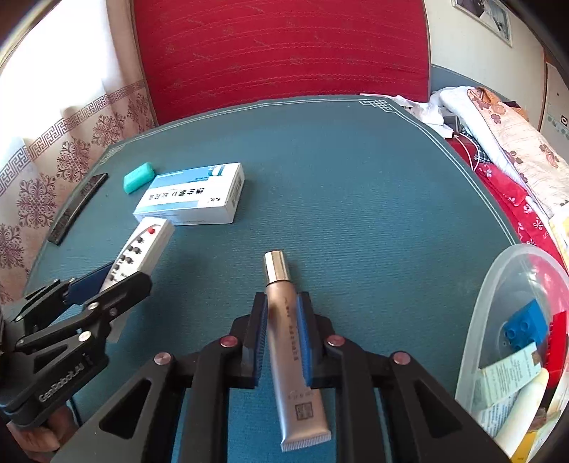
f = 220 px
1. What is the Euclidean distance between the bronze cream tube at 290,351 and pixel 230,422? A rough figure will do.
6 centimetres
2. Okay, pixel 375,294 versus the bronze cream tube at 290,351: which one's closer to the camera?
the bronze cream tube at 290,351
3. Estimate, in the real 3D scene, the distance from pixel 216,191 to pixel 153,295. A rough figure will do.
11 centimetres
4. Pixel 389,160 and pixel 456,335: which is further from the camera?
pixel 389,160
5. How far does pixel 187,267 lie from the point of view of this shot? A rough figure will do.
17 centimetres
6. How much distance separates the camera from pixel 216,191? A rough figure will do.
19 centimetres
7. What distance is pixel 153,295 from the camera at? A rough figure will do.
16 centimetres
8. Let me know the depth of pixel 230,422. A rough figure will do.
10 centimetres
